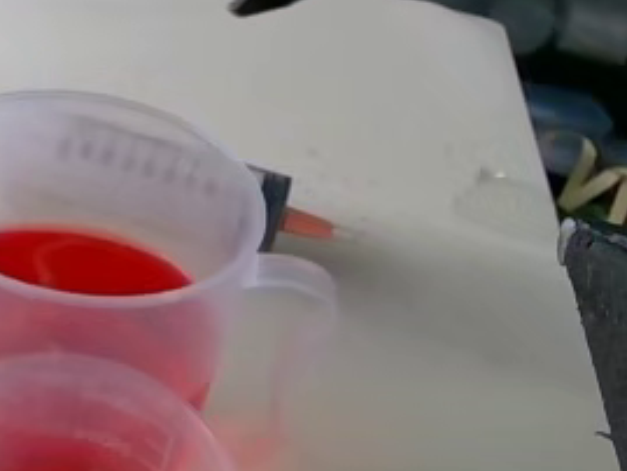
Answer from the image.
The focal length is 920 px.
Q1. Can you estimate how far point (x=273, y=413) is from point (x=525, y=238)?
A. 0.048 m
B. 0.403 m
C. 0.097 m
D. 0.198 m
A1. D. 0.198 m

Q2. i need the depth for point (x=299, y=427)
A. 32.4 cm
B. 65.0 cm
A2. A. 32.4 cm

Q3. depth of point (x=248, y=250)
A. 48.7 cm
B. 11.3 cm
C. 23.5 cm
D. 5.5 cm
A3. C. 23.5 cm

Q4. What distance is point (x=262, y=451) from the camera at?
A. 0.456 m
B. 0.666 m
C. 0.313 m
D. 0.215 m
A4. C. 0.313 m

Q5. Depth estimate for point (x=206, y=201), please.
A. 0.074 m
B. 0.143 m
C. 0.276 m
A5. C. 0.276 m

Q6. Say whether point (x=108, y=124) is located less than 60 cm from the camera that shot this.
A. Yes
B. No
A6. A. Yes

